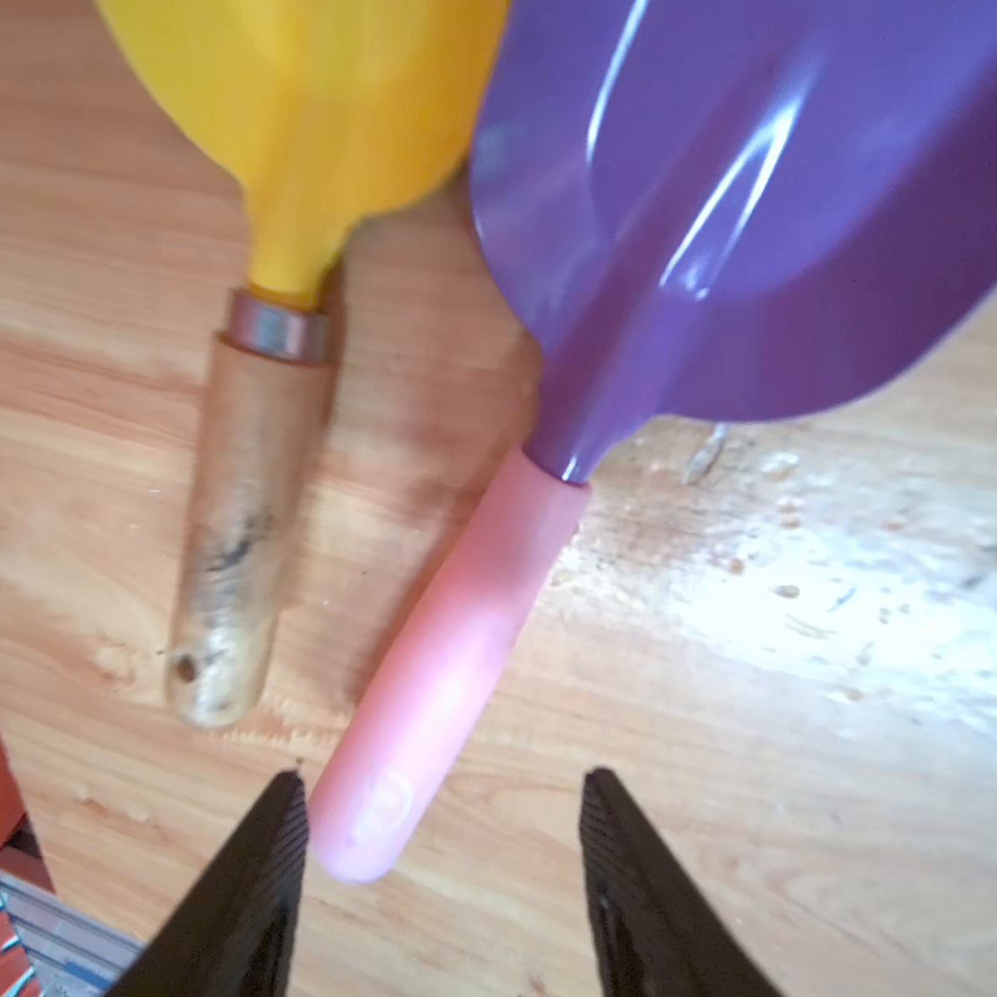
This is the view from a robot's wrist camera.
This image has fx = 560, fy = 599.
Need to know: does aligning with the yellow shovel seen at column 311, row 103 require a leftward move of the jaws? Yes
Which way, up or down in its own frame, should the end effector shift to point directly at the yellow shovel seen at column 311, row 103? Up
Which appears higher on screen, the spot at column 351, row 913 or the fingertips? The fingertips
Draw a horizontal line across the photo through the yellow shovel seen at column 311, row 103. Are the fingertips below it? Yes
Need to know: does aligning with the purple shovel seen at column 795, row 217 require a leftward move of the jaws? No
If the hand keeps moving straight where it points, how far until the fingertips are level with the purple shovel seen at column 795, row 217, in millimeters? 29mm
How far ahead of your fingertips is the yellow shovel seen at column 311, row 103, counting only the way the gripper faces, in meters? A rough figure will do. 0.05m
